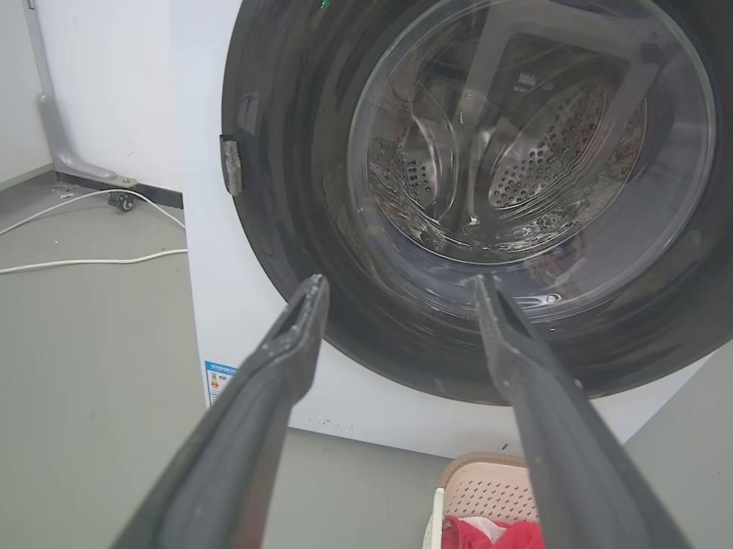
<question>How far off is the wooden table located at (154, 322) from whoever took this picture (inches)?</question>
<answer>not in the image</answer>
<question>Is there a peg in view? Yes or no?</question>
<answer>no</answer>
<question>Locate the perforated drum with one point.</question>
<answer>(557, 145)</answer>
